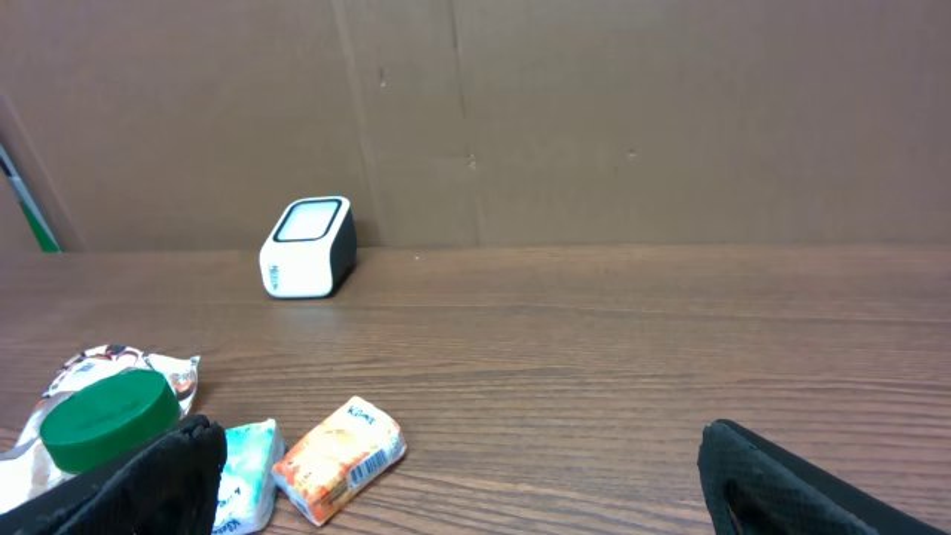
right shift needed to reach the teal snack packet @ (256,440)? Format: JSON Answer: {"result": false}
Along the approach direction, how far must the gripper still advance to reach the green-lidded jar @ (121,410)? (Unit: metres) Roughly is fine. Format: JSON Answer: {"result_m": 0.15}
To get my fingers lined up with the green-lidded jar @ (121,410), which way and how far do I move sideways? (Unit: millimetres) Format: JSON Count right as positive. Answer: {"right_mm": -208}
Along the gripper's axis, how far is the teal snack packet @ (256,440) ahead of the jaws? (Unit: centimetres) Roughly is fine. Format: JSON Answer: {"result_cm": 17}
